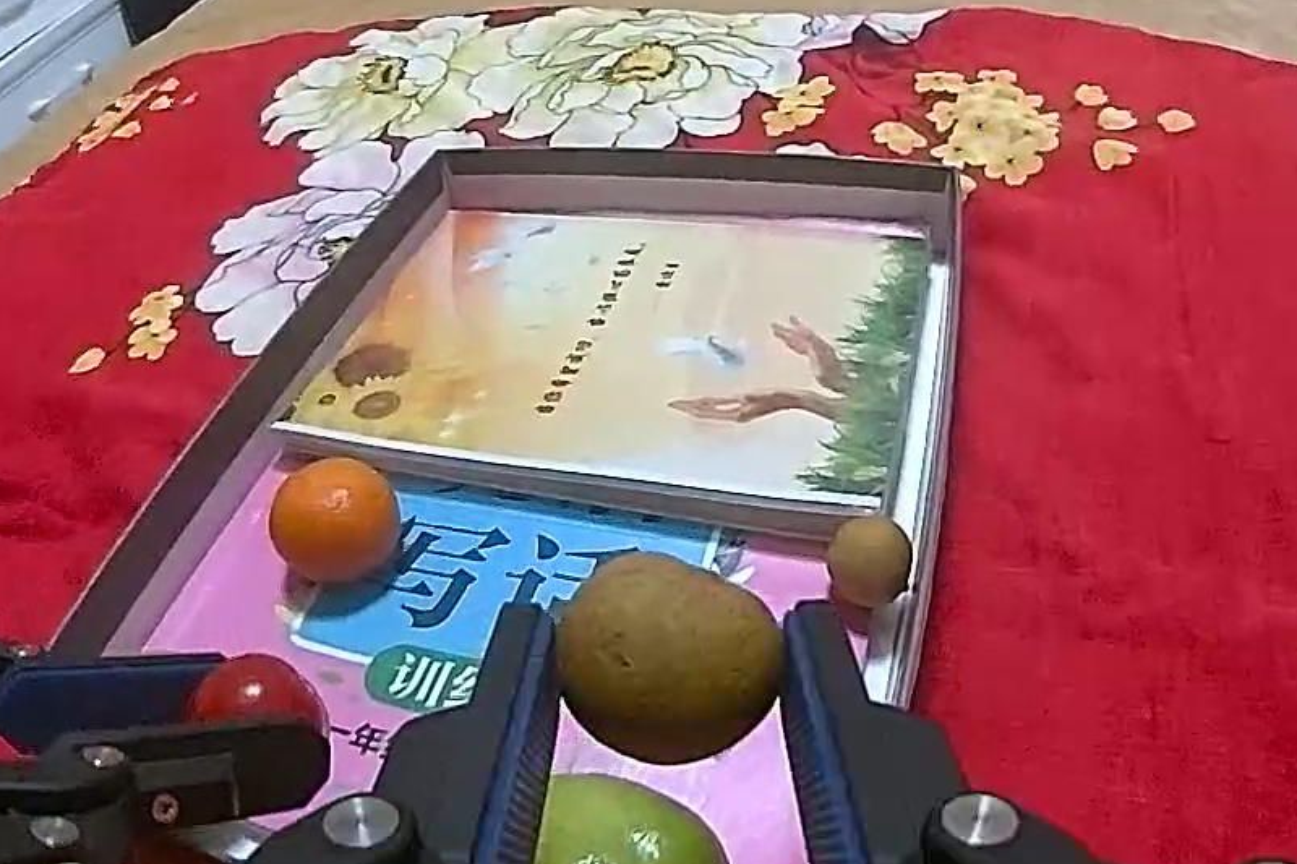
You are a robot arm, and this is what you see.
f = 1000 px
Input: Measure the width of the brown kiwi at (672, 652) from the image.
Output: Approx. 27mm.
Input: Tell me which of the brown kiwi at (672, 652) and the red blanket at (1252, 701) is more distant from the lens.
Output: The red blanket.
